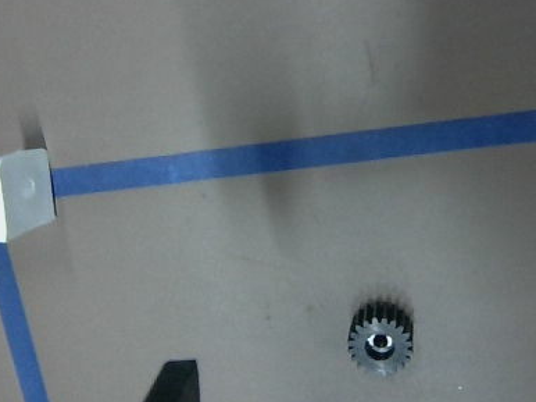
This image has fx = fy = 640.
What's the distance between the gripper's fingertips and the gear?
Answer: 56 millimeters
